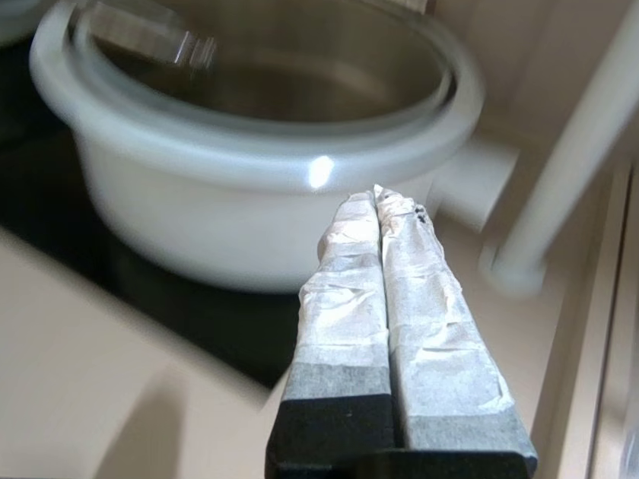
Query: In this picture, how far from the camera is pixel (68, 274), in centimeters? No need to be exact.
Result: 35 cm
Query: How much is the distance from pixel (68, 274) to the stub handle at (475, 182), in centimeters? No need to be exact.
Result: 30 cm
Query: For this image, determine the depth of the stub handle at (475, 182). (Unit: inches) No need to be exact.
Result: 13 in
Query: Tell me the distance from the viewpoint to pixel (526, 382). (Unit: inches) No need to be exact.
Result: 13 in
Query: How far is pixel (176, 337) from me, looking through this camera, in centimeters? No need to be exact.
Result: 33 cm
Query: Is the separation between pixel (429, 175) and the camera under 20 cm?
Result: No
